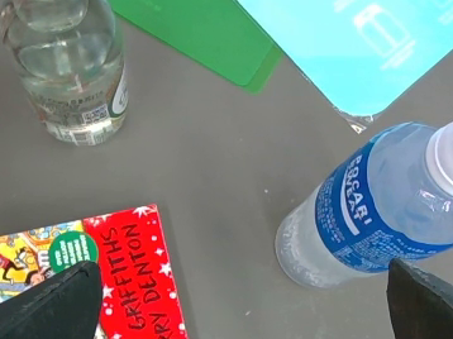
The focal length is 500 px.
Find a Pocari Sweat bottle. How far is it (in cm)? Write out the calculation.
Position in the image: (397, 201)
Opposite edges: (380, 133), (420, 259)
Apparent span = √((420 - 380)² + (259 - 133)²) = 132 px
Real span ≈ 6.1 cm
Depth = focal length × real span / apparent span = 500 × 6.1 / 132 = 23.1 cm
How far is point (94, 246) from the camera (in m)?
0.328
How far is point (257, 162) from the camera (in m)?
0.385
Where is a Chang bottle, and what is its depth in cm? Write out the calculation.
Position in the image: (66, 43)
Opposite edges: (14, 56), (113, 12)
Apparent span = √((113 - 14)² + (56 - 12)²) = 108 px
Real span ≈ 5.7 cm
Depth = focal length × real span / apparent span = 500 × 5.7 / 108 = 26.4 cm
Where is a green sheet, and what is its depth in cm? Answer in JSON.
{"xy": [182, 5], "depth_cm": 40.6}
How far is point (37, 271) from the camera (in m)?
0.319
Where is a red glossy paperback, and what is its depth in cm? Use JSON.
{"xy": [142, 315], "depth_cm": 32.3}
